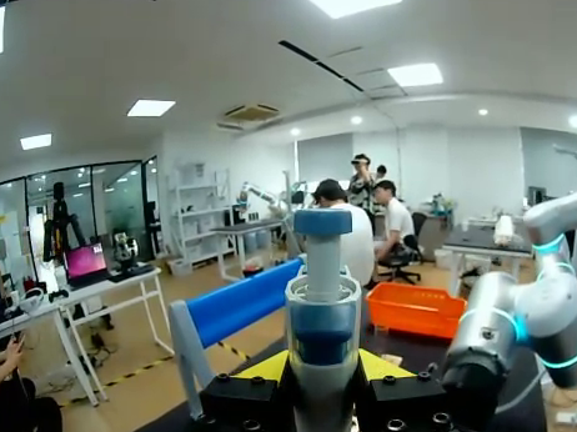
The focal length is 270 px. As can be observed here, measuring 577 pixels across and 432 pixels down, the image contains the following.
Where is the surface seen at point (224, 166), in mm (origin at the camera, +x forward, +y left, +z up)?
(5396, 1350, 1049)

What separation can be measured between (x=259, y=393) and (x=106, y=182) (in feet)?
19.95

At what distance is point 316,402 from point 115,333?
2940 mm

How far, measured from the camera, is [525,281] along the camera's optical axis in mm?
2351

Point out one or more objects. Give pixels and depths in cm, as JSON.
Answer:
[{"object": "pipette", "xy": [321, 353], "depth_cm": 8.4}]

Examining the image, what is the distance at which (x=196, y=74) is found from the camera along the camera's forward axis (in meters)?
2.61

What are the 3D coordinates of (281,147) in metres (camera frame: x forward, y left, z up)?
(6.625, 0.199, 1.739)

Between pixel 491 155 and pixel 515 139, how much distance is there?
659 mm

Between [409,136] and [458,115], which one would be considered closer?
[458,115]

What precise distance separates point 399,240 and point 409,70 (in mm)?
1985

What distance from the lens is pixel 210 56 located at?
89.87 inches

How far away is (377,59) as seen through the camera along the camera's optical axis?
2.44m

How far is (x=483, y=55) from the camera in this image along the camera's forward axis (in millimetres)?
1808

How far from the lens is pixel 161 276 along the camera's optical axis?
4104mm

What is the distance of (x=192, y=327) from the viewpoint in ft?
1.02

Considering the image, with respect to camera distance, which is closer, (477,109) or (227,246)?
(477,109)

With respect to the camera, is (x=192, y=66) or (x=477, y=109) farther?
(x=477, y=109)

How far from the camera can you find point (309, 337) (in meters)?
0.08
